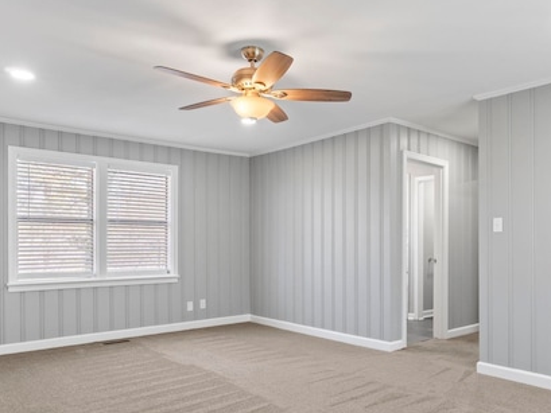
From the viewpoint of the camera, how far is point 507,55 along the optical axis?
326 centimetres

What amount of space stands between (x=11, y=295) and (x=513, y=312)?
5025 mm

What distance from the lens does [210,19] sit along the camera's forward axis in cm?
283

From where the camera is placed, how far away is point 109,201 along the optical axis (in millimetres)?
5954

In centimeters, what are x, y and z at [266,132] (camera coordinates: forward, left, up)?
(572, 10, 88)

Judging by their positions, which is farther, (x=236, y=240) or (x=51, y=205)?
(x=236, y=240)

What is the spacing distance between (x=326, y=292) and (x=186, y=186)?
2.38 meters

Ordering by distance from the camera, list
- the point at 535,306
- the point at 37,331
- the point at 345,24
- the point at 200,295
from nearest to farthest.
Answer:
1. the point at 345,24
2. the point at 535,306
3. the point at 37,331
4. the point at 200,295

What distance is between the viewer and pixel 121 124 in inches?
214

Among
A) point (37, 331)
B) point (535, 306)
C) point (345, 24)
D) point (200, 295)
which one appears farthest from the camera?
point (200, 295)

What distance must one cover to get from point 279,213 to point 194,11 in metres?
4.04

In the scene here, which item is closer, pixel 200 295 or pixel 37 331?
pixel 37 331

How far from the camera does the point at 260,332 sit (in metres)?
6.07

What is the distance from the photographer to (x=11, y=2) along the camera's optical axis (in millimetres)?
2712

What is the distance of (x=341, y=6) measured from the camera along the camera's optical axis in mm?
2639

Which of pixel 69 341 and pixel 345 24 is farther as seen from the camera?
pixel 69 341

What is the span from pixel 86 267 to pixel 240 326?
7.00 feet

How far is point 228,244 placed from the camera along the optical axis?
271 inches

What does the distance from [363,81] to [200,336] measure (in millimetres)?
3693

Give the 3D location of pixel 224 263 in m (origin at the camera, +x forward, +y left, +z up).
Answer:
(6.82, 0.72, -0.82)

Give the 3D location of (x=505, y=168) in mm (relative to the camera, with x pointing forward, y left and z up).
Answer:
(3961, -1987, 324)

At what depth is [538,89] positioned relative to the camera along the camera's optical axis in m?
3.77

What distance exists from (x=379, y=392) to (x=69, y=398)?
2.35 meters
